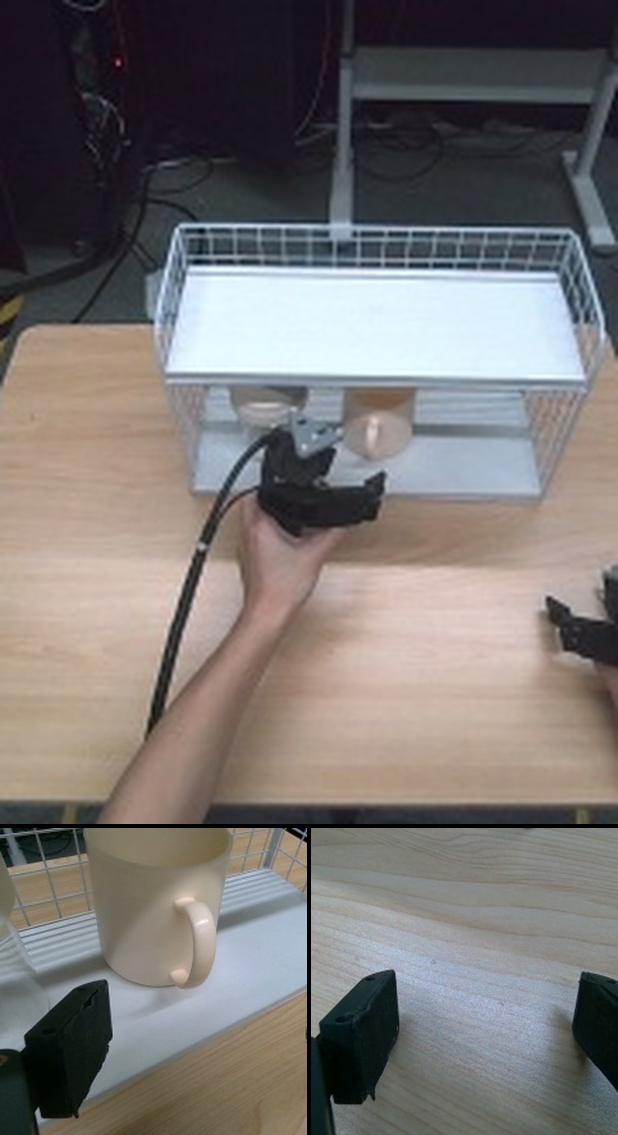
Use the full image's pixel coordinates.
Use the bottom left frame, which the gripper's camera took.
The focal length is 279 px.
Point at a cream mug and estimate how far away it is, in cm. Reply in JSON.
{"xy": [154, 905], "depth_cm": 14.3}
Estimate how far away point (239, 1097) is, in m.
0.172
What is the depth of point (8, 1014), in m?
0.127
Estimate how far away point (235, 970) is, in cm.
21.7
